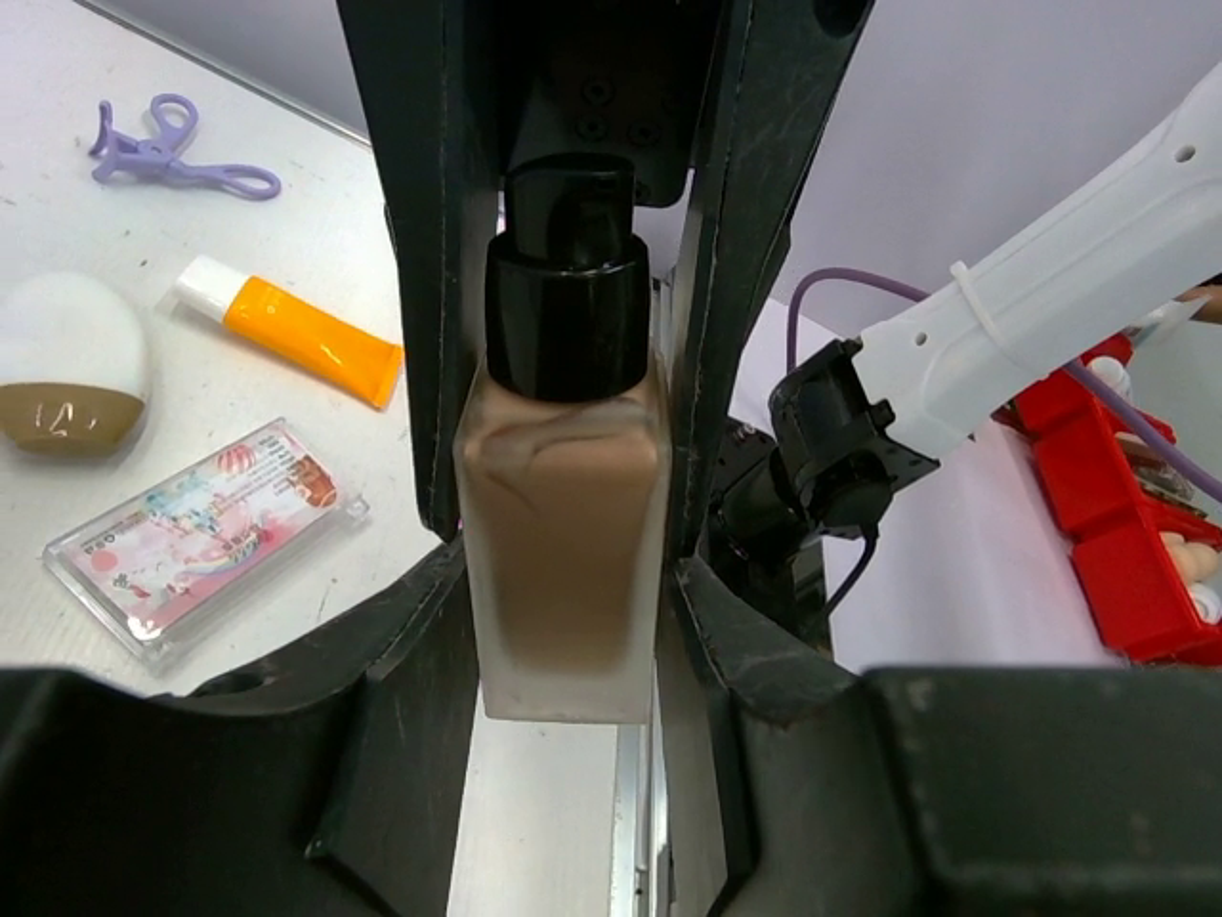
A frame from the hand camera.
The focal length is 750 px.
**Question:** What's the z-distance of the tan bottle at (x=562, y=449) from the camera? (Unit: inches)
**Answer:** The depth is 4.1 inches.

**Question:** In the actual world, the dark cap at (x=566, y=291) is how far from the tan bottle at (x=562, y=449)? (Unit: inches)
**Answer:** Roughly 0.8 inches.

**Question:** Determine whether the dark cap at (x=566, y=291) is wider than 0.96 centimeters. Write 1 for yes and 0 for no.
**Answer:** 1

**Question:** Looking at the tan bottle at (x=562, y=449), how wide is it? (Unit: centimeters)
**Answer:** Looks like 2.9 centimeters.

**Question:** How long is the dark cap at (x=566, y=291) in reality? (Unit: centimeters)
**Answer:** 3.2 centimeters.

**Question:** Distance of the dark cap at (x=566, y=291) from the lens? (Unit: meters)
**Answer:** It's about 0.096 meters away.

